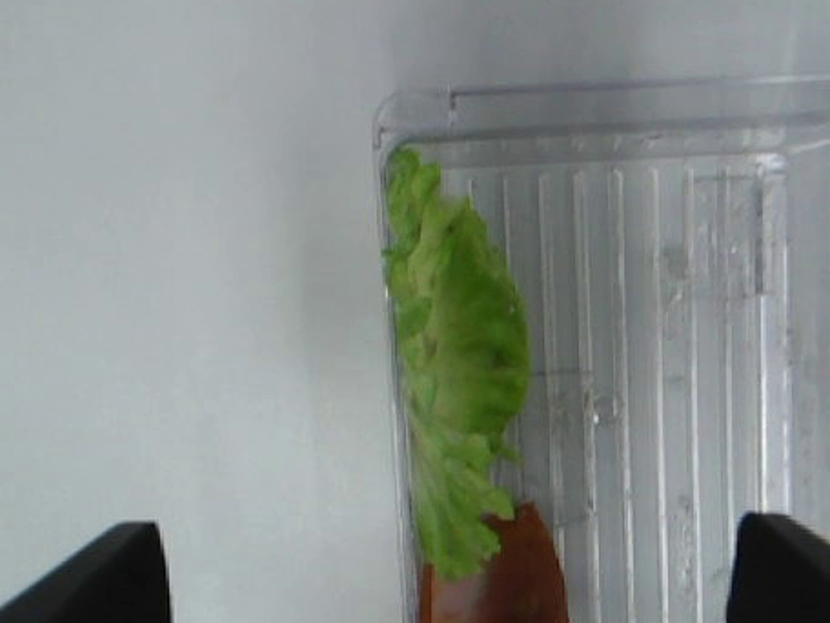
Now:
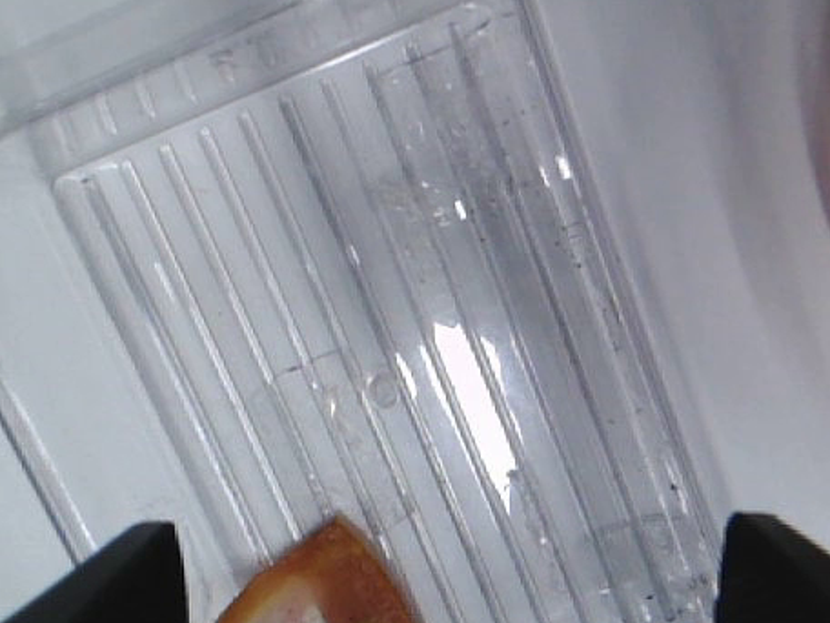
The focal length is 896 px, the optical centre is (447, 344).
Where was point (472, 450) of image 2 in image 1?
[657, 480]
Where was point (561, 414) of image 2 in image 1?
[734, 471]
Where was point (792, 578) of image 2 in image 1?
on the gripper
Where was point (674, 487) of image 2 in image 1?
hidden
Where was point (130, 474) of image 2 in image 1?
[375, 420]
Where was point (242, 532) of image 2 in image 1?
hidden
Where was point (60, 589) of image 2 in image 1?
on the gripper
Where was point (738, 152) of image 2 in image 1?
out of view
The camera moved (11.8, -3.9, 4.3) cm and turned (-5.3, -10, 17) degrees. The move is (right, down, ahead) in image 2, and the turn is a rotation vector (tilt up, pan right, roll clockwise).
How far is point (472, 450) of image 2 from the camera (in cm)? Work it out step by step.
In image 1: (657, 480)
Lens distortion: small
With the camera's turn undone = (657, 480) rotated by (5.3, 10, -17) degrees = (847, 308)
Shift in x = 847 - 472 = 375 px
Pixels from centre = 847 - 447 = 400 px
Depth = (focal length * move right - pixels from centre * move ahead) / shift = (896 * 11.8 - 400 * 4.3) / 375 = (10572.8 - 1720) / 375 = 8852.8 / 375 = 23.6 cm
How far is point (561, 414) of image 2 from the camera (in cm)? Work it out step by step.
In image 1: (734, 471)
Lens distortion: small
With the camera's turn undone = (734, 471) rotated by (5.3, 10, -17) degrees = (929, 275)
Shift in x = 929 - 561 = 368 px
Pixels from centre = 929 - 447 = 482 px
Depth = (focal length * move right - pixels from centre * move ahead) / shift = (896 * 11.8 - 482 * 4.3) / 368 = (10572.8 - 2072.6) / 368 = 8500.2 / 368 = 23.1 cm
